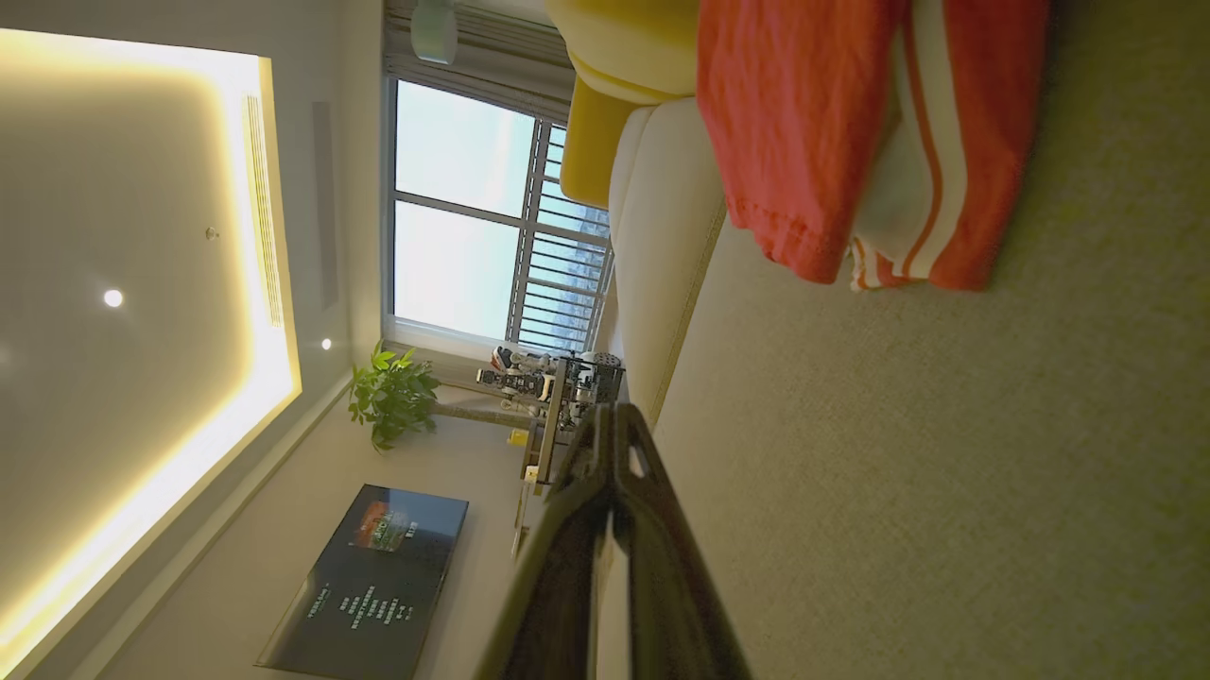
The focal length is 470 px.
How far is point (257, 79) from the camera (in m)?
2.473
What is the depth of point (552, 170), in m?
3.821
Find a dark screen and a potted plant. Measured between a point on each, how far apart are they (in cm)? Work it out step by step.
Dark screen: at (369, 577), depth ~ 258.5 cm
Potted plant: at (393, 396), depth ~ 364.7 cm
Gap across the image ~ 103.5 cm
Depth gap = 364.7 - 258.5 = 106.2 cm
Total distance = sqrt(gap across the image**2 + depth gap**2) = sqrt(103.5**2 + 106.2**2) = 148.3 cm
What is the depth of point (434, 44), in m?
2.877
